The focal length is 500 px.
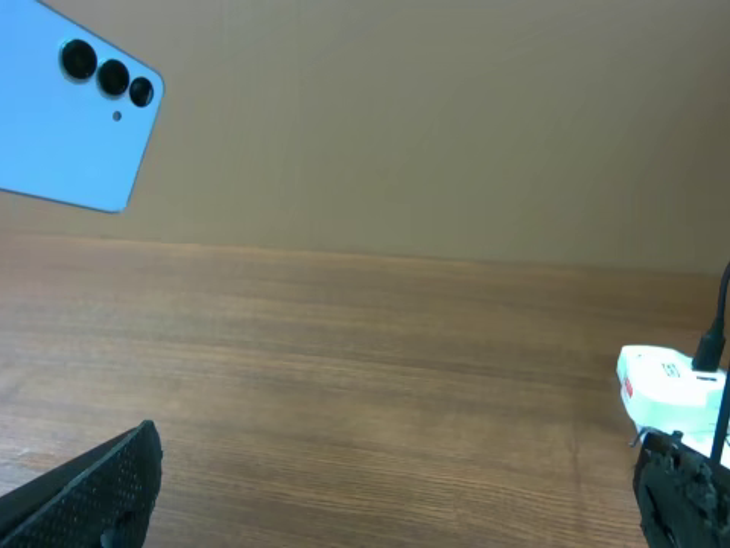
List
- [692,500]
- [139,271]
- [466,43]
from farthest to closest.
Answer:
[139,271]
[466,43]
[692,500]

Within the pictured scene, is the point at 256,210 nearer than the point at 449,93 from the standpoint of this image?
No

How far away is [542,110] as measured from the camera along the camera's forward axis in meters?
0.54

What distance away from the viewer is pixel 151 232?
28.12 inches

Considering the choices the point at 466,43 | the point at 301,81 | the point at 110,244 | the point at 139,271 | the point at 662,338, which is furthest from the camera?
the point at 110,244

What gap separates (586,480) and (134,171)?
31.8cm

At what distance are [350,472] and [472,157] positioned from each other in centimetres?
38.9

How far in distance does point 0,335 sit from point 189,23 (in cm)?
38.7

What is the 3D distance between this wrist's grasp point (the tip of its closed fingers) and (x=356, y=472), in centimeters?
25.2

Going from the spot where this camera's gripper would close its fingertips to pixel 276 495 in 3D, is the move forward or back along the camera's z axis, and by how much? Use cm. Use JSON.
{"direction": "forward", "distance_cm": 21.9}

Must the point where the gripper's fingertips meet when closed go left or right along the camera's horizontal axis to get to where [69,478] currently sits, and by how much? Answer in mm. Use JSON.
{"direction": "left", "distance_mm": 49}

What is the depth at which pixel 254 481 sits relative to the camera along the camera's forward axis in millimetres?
325

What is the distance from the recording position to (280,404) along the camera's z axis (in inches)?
15.46

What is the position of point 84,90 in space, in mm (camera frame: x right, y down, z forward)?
(-111, -73, 203)

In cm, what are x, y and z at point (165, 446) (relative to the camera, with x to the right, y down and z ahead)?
(-14.0, 12.1, 35.6)

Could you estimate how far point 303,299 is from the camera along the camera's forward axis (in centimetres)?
55.0

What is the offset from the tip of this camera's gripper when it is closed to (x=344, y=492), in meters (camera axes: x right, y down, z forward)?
(-0.019, 0.104, 0.219)

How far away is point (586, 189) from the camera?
561 mm

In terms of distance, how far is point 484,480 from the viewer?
316 millimetres

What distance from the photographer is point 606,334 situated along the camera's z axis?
464mm

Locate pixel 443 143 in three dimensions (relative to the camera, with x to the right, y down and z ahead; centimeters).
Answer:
(9.3, -15.3, 57.5)

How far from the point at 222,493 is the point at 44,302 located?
14.76 inches

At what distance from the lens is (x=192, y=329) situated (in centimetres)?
49.9

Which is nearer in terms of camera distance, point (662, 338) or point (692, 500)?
point (692, 500)

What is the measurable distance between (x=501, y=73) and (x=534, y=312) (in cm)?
26.2

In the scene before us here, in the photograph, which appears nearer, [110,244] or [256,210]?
[256,210]

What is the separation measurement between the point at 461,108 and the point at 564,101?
0.11 metres
